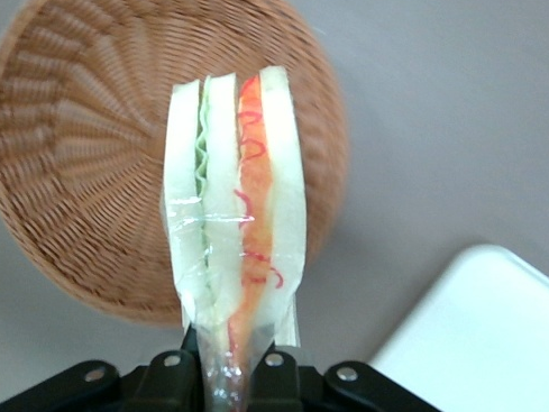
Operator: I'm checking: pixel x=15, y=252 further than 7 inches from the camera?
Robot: Yes
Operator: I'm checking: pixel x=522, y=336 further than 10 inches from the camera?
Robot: Yes
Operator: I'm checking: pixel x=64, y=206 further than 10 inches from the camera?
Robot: Yes
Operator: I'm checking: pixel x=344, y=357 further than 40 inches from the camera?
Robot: No
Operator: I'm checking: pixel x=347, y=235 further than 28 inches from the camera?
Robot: No
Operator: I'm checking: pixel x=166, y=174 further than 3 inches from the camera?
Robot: Yes
